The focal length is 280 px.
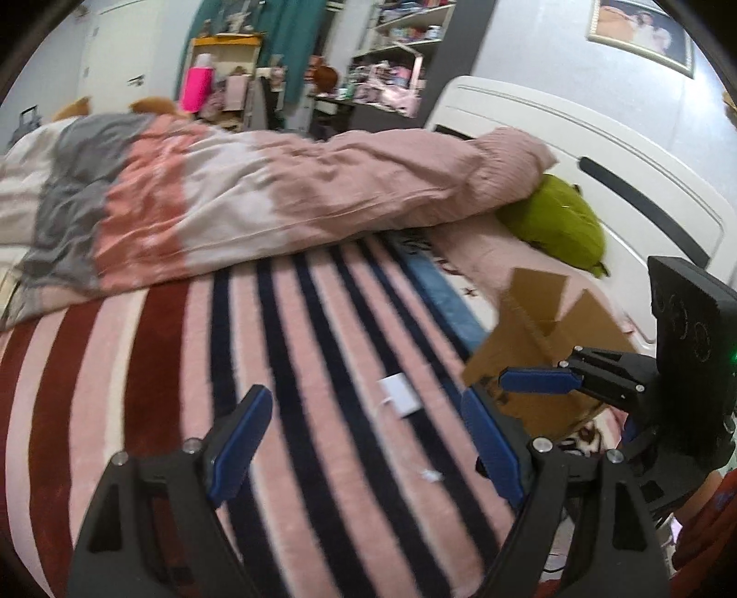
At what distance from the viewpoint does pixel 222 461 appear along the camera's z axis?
6.6cm

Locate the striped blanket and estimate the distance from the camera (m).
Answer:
(161, 367), 0.256 m

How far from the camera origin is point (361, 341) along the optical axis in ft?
1.25

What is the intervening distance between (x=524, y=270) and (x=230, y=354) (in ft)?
1.18

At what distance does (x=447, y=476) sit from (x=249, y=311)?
0.32 metres

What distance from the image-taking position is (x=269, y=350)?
32.7 centimetres

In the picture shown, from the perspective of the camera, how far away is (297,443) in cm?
25.2

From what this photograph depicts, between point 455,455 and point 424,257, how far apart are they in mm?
435

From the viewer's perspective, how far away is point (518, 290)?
0.987ft

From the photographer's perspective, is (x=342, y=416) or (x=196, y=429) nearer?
(x=196, y=429)

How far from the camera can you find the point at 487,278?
54.4 centimetres

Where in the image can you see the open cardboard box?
(544, 331)

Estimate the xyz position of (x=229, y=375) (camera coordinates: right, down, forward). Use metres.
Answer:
(-0.154, 0.071, 0.283)

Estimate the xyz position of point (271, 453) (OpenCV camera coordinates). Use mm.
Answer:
(-92, 136, 236)

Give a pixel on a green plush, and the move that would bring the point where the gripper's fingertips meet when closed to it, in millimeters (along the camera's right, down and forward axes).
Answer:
[559,226], offset (484, -248, 438)

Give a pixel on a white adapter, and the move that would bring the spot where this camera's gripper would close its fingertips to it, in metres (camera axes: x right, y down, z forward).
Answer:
(399,394), offset (0.037, 0.063, 0.190)

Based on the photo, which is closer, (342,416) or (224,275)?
(342,416)

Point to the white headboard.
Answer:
[621, 184]

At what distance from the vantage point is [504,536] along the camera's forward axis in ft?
0.68

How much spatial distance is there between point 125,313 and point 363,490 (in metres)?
0.38

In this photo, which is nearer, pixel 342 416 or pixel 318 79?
pixel 342 416

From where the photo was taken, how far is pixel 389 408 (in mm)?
313
